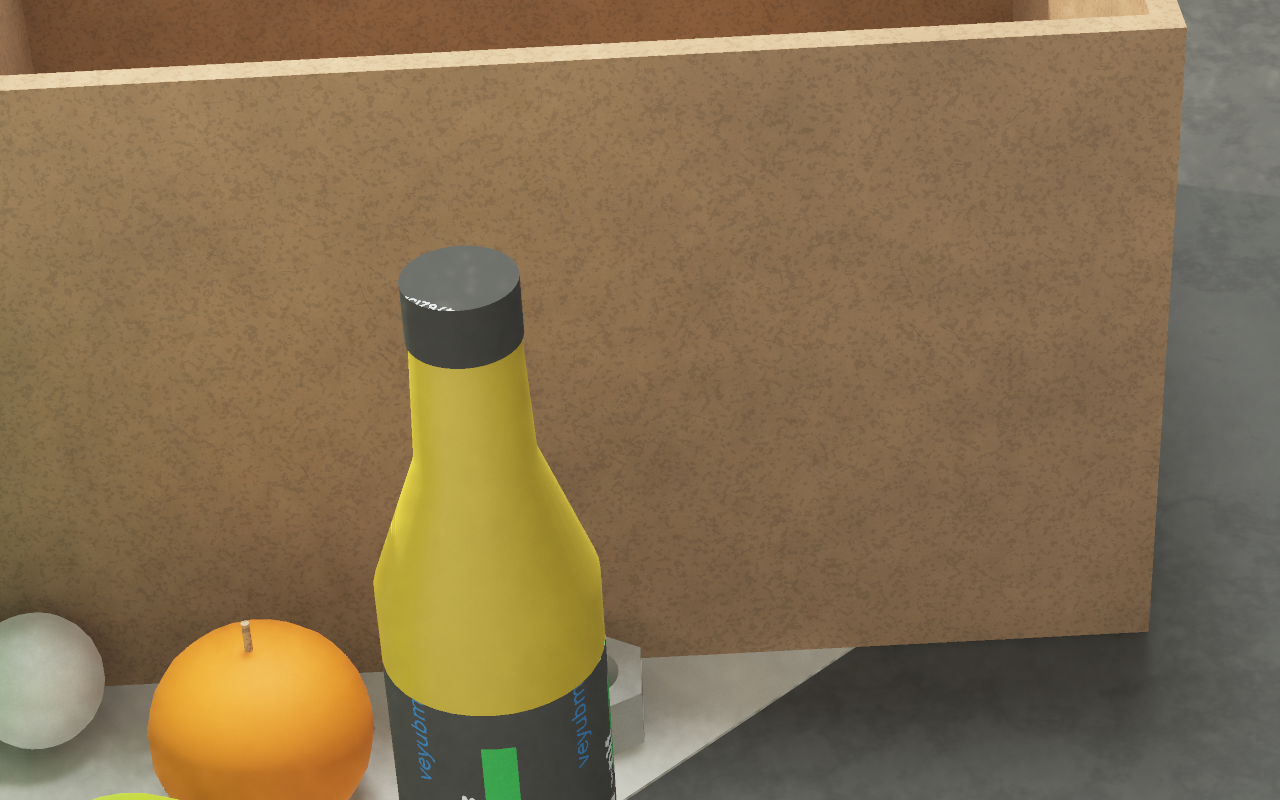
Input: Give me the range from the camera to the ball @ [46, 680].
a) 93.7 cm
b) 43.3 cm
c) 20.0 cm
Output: a
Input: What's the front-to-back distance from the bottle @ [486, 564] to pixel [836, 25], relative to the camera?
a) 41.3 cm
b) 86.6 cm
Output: a
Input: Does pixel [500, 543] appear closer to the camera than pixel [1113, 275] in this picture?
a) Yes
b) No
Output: a
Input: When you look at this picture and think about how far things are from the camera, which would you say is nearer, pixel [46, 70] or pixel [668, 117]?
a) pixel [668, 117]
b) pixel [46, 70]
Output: a
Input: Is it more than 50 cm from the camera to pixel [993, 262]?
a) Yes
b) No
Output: a
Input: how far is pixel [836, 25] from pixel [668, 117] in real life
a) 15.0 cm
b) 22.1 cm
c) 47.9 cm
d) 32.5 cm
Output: d
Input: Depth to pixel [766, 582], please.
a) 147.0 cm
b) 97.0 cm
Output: b
